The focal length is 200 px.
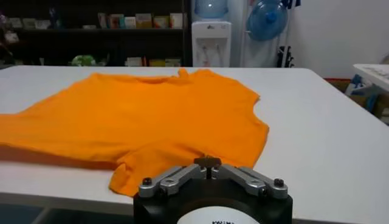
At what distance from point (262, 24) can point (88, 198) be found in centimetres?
152.0

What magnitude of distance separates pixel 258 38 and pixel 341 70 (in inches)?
40.39

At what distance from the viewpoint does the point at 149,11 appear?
6.034ft

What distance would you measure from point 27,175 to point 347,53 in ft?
7.841

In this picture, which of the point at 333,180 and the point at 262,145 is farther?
the point at 262,145

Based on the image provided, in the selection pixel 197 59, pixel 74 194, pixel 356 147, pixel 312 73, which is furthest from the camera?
pixel 197 59

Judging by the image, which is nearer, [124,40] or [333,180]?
[333,180]

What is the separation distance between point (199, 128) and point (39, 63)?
2045 mm

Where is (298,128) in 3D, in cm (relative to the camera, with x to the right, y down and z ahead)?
(20.0, 2.5, 39.2)

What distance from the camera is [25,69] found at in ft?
2.599

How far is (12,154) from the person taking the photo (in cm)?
33.0

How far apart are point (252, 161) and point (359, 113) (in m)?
0.299

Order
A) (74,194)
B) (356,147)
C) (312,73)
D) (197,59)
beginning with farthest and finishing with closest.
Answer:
1. (197,59)
2. (312,73)
3. (356,147)
4. (74,194)

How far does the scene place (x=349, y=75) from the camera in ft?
6.405

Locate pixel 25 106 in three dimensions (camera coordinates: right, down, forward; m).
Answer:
(-0.433, -0.023, 0.501)

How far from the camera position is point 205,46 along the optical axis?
1.577 meters

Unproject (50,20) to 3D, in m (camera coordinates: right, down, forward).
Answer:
(-1.333, -0.862, 1.803)

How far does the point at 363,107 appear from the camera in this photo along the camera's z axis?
5.404 ft

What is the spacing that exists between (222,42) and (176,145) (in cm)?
140.9

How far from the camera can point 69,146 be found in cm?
32.8

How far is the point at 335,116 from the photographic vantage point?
0.423m

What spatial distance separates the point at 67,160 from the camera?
315 millimetres
